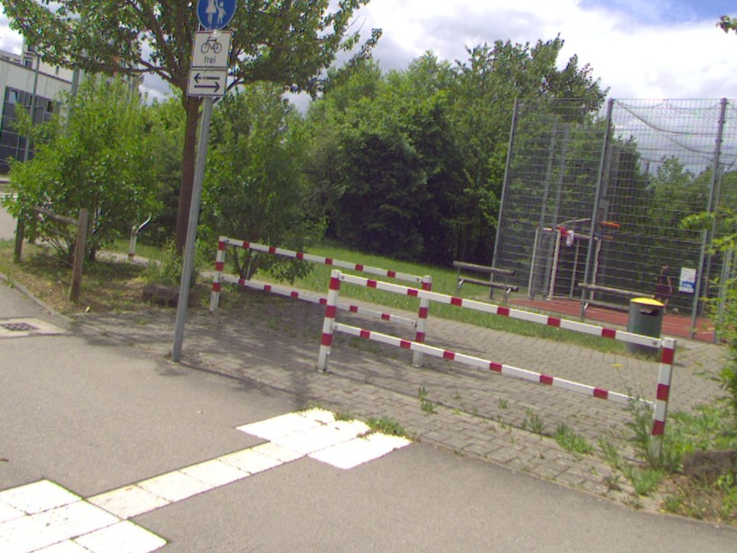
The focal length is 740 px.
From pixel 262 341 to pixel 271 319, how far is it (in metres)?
1.45

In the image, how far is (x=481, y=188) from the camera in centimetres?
2759

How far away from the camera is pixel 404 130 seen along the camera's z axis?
2948cm

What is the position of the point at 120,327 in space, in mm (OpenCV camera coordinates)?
(-2515, 498, 7491)

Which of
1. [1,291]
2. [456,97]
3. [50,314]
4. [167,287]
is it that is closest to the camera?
[50,314]

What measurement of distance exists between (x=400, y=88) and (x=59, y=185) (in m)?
28.0

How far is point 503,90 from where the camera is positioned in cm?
3039

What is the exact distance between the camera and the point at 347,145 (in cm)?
2852

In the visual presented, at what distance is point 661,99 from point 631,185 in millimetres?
9935

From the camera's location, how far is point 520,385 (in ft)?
25.4

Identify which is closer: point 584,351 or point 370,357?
point 370,357

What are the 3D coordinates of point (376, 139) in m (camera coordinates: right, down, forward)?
(0.27, -5.13, 28.66)

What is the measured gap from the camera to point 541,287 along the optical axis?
22447 mm

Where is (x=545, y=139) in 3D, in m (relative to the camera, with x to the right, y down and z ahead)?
(6.37, -4.75, 26.77)

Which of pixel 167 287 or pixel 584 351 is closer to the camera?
pixel 167 287

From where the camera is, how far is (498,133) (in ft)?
99.9

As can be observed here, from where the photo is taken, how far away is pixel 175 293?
29.9ft

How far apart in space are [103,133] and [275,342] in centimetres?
498

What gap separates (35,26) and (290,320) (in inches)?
178

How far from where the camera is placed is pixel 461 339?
10219 millimetres

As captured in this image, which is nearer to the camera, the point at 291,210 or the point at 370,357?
the point at 370,357

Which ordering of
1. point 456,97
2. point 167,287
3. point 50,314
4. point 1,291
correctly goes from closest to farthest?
point 50,314
point 1,291
point 167,287
point 456,97

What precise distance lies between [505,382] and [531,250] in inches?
743
